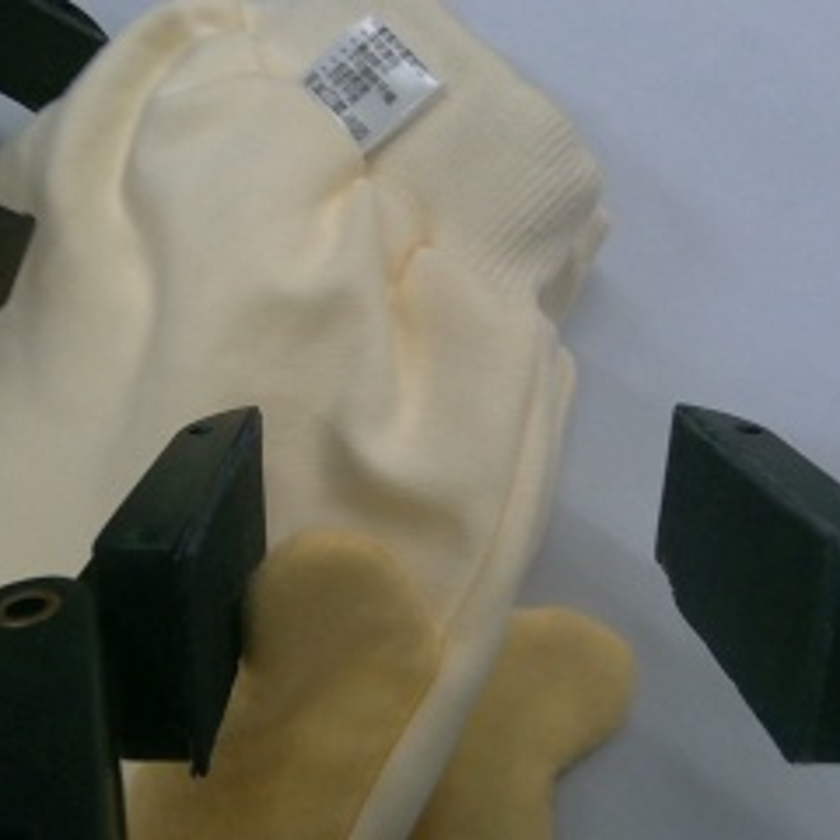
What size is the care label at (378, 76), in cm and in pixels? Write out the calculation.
Real size: about 1.6 cm
Opposite edges: (336, 116), (408, 49)
Apparent size = sqrt((408 - 336)^2 + (116 - 49)^2) = 98 px
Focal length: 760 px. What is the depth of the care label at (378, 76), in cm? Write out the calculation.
Distance from the camera = focal length * real size / apparent size = 760 * 1.6 / 98 = 12.4 cm
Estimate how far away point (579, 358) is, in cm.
15.3
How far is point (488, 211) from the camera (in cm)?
9.9
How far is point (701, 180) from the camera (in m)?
0.17
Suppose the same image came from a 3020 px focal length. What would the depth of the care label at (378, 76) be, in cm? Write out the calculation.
Distance from the camera = focal length * real size / apparent size = 3020 * 1.6 / 98 = 49.3 cm
